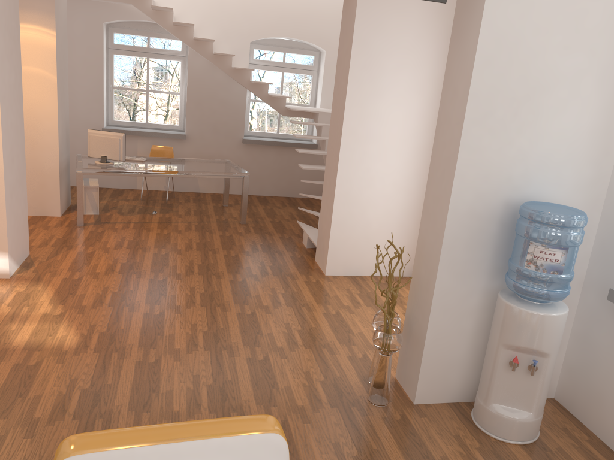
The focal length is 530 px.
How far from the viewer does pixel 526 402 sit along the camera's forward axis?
3324 mm

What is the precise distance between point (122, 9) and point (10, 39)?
3873 mm

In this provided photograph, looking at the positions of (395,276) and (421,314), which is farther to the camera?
(395,276)

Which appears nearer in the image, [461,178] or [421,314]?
[461,178]

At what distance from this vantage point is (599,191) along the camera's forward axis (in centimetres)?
350

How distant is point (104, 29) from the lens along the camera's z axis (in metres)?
8.35

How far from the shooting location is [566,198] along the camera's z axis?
346 cm

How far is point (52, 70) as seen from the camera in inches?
259

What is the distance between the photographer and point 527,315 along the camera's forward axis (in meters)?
3.15

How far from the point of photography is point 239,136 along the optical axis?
9215 millimetres

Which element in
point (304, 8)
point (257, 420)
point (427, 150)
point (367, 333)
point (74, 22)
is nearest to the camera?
point (257, 420)

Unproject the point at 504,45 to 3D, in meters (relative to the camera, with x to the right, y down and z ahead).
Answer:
(1.14, -1.07, 3.07)

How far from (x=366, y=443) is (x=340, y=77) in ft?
12.4

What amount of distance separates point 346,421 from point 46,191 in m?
5.41

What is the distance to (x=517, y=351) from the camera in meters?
3.27

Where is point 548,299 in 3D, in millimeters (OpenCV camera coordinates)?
(1418, 407, 3124)

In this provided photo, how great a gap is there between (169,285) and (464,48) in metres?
3.50

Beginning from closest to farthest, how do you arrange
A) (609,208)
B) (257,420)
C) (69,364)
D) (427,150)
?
(257,420)
(609,208)
(69,364)
(427,150)

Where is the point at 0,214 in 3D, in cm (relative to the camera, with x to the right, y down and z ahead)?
(-279, -14, 485)

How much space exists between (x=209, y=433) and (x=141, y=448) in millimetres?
263

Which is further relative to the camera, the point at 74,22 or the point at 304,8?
the point at 304,8

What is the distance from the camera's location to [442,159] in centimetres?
340

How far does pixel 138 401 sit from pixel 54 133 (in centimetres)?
466
